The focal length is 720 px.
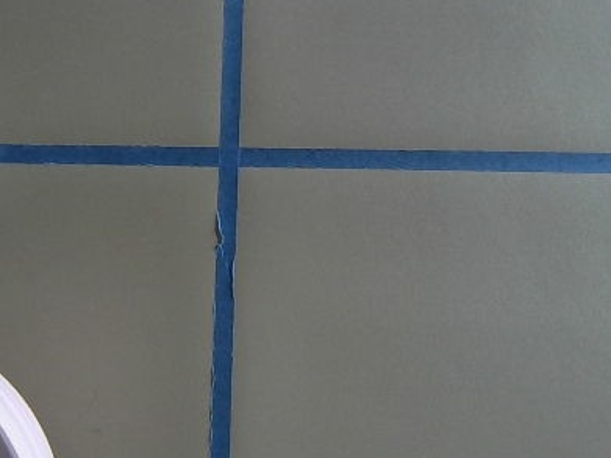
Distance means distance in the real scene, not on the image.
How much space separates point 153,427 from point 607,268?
241 millimetres

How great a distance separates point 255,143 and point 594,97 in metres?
0.172

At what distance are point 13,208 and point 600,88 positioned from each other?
30.6 cm

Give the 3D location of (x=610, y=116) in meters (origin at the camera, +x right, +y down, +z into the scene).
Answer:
(0.153, -0.057, 0.366)

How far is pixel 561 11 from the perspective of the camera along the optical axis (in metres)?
0.365

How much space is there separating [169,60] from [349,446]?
21.6 centimetres

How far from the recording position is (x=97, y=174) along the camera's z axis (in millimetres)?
369

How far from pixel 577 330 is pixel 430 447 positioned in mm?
93

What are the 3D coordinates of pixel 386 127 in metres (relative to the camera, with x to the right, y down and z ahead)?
(0.041, -0.052, 0.367)

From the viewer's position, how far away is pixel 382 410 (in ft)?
1.212

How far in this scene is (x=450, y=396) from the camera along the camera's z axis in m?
0.369

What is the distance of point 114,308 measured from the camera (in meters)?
0.369

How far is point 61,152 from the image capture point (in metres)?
0.369

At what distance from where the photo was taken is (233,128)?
36.8 centimetres

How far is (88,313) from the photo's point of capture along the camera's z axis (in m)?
0.370

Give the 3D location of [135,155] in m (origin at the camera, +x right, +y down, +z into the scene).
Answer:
(-0.088, -0.038, 0.368)

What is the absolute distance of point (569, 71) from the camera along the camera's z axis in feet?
1.200

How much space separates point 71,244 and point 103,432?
0.317ft
